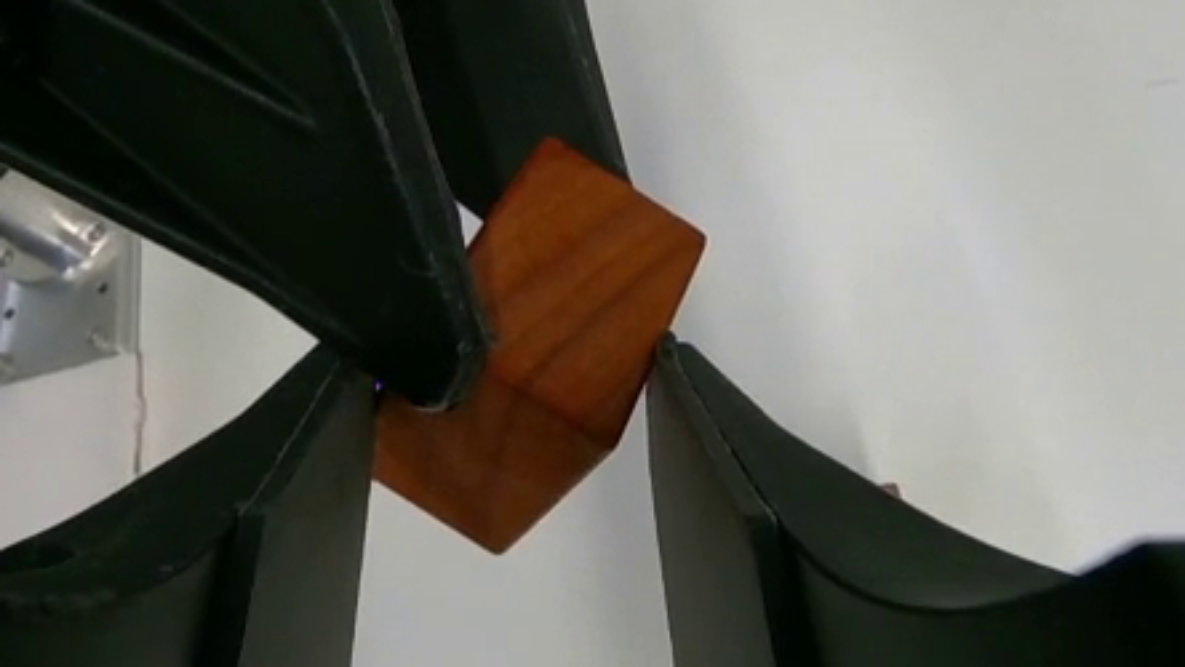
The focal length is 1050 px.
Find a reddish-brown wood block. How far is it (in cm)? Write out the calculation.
Pixel: (580, 268)
Opposite edges: (445, 521), (631, 191)
Size in the image = √((631 - 445)² + (521 - 191)²) = 379 px
Actual size ≈ 5.3 cm
Depth = focal length · actual size / size in the image = 1050 · 5.3 / 379 = 14.7 cm
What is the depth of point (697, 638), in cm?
10.9
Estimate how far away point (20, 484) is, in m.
0.54
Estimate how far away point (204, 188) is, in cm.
13.2
